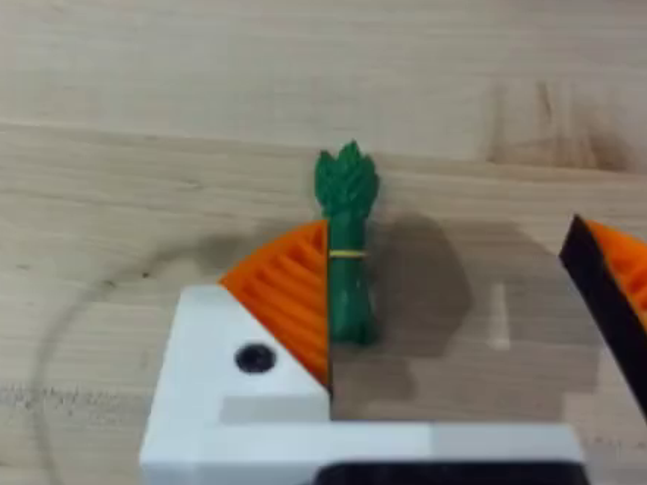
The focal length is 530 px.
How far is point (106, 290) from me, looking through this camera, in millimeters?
189 millimeters
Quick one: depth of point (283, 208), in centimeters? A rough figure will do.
19 centimeters
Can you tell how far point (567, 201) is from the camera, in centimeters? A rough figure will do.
18 centimeters
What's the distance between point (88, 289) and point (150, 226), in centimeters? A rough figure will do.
3 centimeters
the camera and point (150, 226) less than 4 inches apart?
no
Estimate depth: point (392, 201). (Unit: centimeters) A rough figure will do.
19 centimeters
